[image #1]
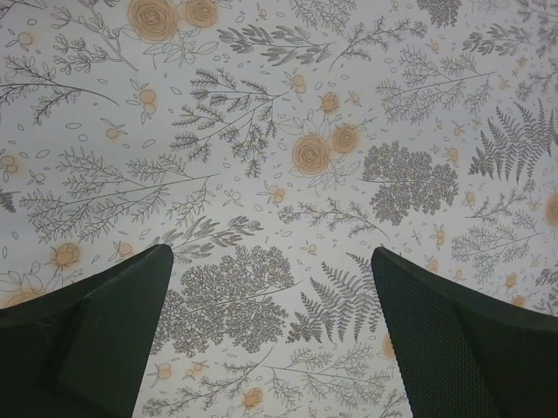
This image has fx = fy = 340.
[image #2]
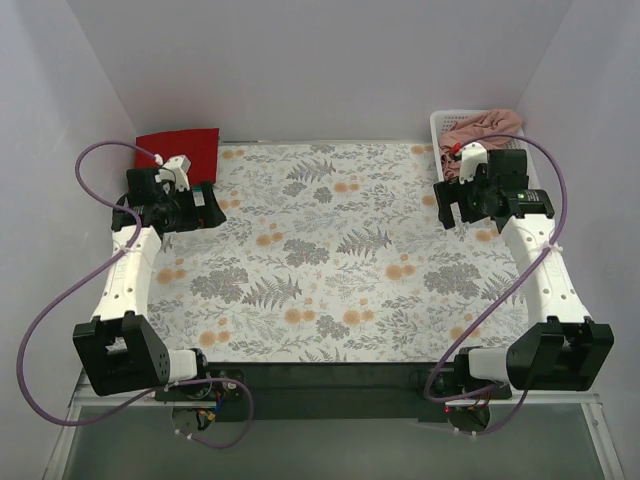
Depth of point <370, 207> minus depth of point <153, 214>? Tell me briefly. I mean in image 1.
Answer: About 66 mm further away.
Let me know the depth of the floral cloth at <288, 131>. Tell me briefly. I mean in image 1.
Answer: It's 327 mm away.
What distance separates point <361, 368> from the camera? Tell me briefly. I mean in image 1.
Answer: The camera is 377 mm from point <361, 368>.
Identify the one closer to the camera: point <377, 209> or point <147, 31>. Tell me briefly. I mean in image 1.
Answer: That would be point <147, 31>.
